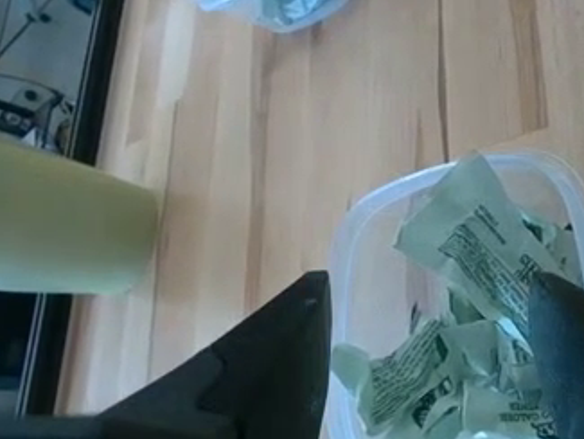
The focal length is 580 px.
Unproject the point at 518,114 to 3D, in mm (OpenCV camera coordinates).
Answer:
(84, -39, 205)

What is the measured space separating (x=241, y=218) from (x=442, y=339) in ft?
0.620

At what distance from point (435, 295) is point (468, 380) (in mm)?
69

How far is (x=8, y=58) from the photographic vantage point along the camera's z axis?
4002 mm

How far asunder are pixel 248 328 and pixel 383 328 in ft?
0.523

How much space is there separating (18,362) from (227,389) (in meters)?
2.799

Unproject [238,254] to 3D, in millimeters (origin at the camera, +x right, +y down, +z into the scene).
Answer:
(-28, 19, 327)

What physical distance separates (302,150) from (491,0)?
12.0 centimetres

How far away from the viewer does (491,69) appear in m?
0.219

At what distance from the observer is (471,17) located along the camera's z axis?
0.232m

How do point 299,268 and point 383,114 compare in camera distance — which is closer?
point 383,114

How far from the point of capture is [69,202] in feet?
1.215

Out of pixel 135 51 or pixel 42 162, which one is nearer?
pixel 42 162

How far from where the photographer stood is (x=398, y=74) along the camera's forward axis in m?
0.259

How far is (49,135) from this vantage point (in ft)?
10.844

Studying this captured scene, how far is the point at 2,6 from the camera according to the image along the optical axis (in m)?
4.069

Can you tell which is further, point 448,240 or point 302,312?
point 448,240

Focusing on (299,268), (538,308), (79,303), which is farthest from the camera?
(79,303)

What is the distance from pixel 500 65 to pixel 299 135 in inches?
4.75

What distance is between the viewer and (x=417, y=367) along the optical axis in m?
0.164

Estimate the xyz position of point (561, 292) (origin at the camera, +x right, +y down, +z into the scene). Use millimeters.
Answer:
(44, 12, 91)

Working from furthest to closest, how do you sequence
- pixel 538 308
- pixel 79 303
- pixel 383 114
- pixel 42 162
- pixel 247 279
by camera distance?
pixel 79 303
pixel 42 162
pixel 247 279
pixel 383 114
pixel 538 308

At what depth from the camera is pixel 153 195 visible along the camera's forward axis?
0.422 meters
